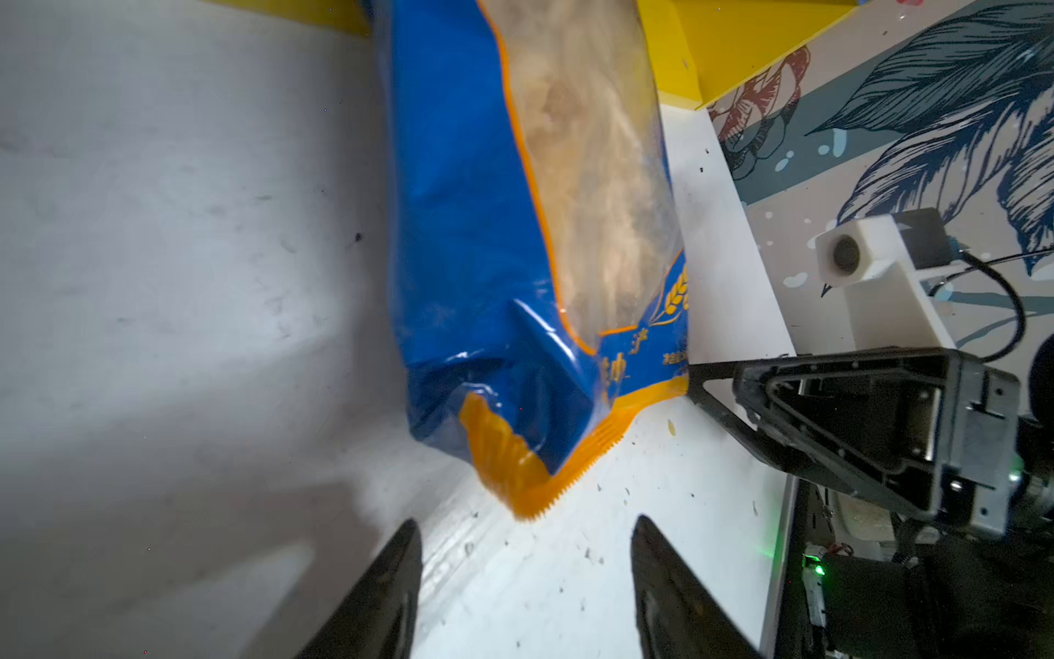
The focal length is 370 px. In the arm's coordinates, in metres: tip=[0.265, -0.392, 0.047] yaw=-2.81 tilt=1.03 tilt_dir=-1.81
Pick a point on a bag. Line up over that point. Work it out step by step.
Bag: pixel (539, 280)
Going straight down, the gripper lands at: (448, 521)
Gap right in the image ≈ -0.017 m, ignoring height (the point only appears right of the landing spot because of the viewpoint)
Gap up in the image ≈ 0.052 m
Image right, in the arm's axes = (cos(yaw), sin(yaw)) = (cos(-2.81), sin(-2.81)) = (-0.946, -0.326)
Image up, in the arm's axes = (-sin(yaw), cos(yaw)) = (0.326, -0.946)
Move = gap right × image right + gap up × image up = -0.017 × (-0.946, -0.326) + 0.052 × (0.326, -0.946) = (0.033, -0.044) m
Target = tip + move = (0.265, -0.392) + (0.033, -0.044) = (0.298, -0.436) m
Length of the move = √(0.033² + (-0.044)²) = 0.055 m
Lined up to begin with (within 0.02 m)? 0.055 ≥ 0.02, so no
